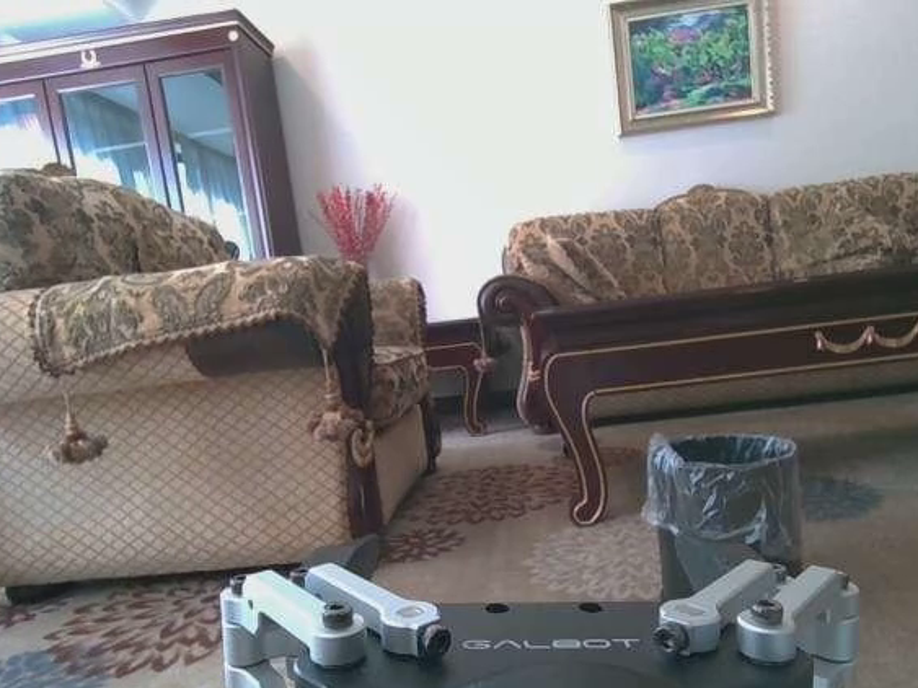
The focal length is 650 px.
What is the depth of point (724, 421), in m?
2.48
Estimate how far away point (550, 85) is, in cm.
336.0
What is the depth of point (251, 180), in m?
3.12
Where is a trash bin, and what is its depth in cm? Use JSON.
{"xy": [724, 496], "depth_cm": 91.8}
